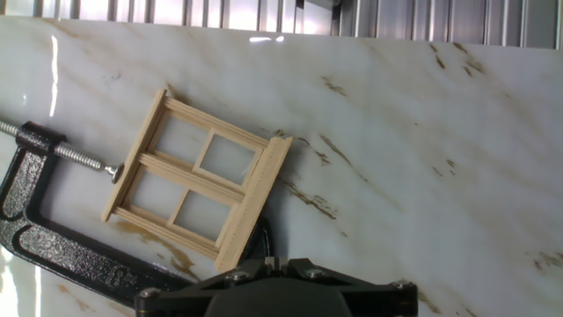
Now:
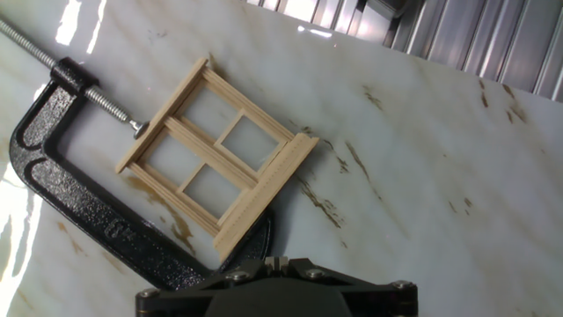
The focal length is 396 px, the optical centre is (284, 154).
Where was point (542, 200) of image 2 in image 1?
[520, 143]
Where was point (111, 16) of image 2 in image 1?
[63, 71]
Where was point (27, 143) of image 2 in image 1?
[9, 215]
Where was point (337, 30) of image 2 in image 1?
[284, 31]
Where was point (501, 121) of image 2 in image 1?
[461, 78]
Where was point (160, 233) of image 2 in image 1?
[161, 270]
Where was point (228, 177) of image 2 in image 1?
[214, 197]
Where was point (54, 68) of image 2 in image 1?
[18, 134]
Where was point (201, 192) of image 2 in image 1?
[192, 219]
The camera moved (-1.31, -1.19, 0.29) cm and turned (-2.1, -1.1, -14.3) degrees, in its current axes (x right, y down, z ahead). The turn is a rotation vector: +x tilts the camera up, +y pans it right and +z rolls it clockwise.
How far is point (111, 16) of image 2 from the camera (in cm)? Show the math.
Same point in image 1: (63, 71)
Lens distortion: small
Without the rotation = (63, 71) rotated by (2.1, 1.1, 14.3) degrees = (100, 5)
Parallax in x = 100 - 111 = -11 px
Pixels from centre = 100 - 284 = -184 px
Depth = (focal length * move right - pixels from centre * move ahead) / parallax = (396 * (-1.31) - (-184) * 0.29) / (-11) = (-518.76 - (-53.36)) / (-11) = -465.4 / (-11) = 42.3 cm
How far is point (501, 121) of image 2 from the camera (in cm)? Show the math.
Same point in image 1: (461, 78)
Lens distortion: small
Without the rotation = (461, 78) rotated by (2.1, 1.1, 14.3) degrees = (487, 110)
Parallax in x = 487 - 501 = -14 px
Pixels from centre = 487 - 284 = 203 px
Depth = (focal length * move right - pixels from centre * move ahead) / parallax = (396 * (-1.31) - 203 * 0.29) / (-14) = (-518.76 - 58.87) / (-14) = -577.63 / (-14) = 41.3 cm
